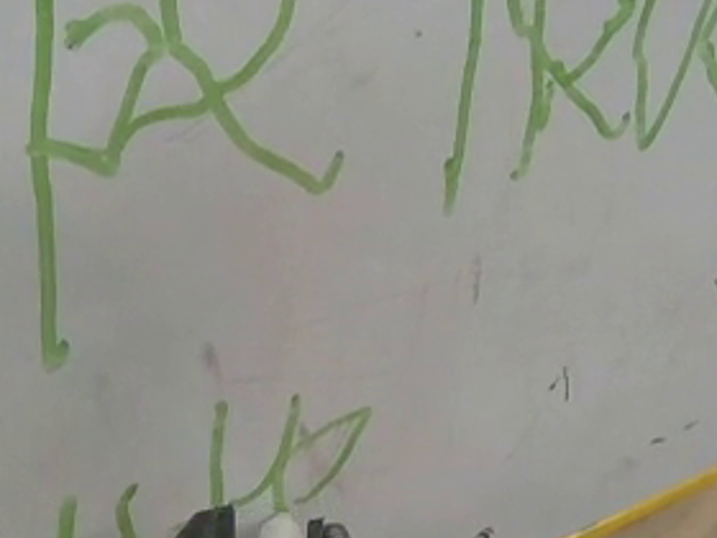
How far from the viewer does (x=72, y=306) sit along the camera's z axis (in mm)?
147

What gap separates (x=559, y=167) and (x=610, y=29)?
25 millimetres

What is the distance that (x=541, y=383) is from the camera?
213mm

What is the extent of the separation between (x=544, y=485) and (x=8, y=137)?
14.8 cm

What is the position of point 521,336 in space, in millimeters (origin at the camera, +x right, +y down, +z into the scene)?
(33, 14, 203)

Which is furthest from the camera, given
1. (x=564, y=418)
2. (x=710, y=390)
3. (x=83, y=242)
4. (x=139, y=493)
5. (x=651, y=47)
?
(x=710, y=390)

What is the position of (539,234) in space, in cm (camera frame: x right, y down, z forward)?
(3.4, -0.6, 19.3)

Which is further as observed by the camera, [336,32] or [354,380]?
[354,380]

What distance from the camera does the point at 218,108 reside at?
147 millimetres

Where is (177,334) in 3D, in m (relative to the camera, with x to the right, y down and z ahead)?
(-0.029, 0.011, 0.159)

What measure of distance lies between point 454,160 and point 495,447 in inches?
2.74

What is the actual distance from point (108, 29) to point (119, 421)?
0.06 m

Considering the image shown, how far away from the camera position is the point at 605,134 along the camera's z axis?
7.55 inches

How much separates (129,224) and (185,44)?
0.03 meters

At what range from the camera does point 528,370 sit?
208 millimetres

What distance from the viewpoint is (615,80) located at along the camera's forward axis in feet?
0.62

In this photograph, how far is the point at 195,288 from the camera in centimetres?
15.7

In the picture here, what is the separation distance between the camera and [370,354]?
0.18 m

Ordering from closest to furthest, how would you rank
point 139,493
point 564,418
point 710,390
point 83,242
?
point 83,242 < point 139,493 < point 564,418 < point 710,390

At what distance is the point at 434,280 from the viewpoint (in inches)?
7.24

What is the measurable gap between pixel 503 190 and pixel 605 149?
0.02 metres

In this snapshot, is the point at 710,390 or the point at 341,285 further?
the point at 710,390
